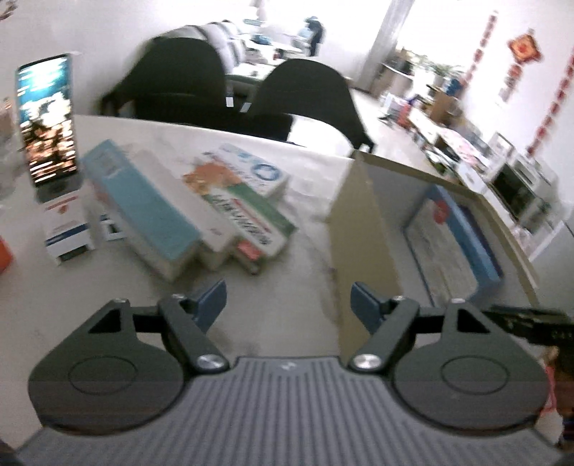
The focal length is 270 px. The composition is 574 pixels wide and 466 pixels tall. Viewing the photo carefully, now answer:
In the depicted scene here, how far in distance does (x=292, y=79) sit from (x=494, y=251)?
2.854ft

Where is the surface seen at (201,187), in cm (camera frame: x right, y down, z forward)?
(-9.7, -4.0, 28.3)

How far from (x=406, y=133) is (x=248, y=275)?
3386 millimetres

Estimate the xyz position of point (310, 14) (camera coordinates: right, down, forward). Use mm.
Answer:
(355, -3414, 3356)

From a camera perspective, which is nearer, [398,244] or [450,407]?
[450,407]

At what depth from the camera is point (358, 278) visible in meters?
0.24

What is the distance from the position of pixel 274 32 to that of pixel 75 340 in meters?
4.73

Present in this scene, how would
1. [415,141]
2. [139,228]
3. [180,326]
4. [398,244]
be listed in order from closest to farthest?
[180,326] < [139,228] < [398,244] < [415,141]

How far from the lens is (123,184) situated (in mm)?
186

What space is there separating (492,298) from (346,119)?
2.698 ft

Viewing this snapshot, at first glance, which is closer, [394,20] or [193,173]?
[193,173]

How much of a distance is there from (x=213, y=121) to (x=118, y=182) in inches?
33.23

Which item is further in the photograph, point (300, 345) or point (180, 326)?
point (300, 345)

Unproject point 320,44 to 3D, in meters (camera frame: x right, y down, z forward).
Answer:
(0.530, -2.977, 3.712)

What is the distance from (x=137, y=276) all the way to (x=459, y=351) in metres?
0.27

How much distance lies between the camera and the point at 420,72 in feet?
9.51

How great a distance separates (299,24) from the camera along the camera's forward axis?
3.47 meters

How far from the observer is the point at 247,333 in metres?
0.23

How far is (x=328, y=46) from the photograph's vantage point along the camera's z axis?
377.0cm

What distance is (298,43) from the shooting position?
3447mm

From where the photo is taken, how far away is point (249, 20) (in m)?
2.87

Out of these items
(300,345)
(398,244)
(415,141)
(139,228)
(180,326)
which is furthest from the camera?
(415,141)

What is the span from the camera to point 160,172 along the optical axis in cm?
22.2
